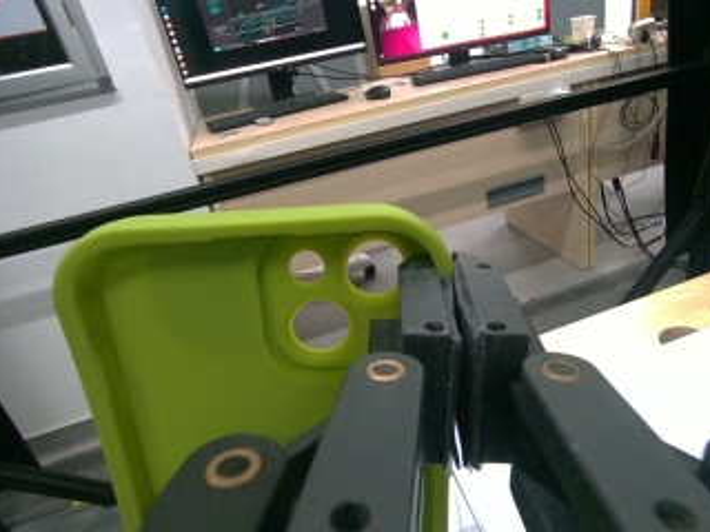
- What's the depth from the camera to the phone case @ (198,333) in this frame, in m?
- 0.120 m.
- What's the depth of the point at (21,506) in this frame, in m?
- 1.364 m.
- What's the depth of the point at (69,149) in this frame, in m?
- 1.175 m.
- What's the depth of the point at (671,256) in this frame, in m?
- 1.391 m.
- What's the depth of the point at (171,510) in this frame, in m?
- 0.052 m.
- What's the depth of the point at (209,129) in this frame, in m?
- 1.452 m.
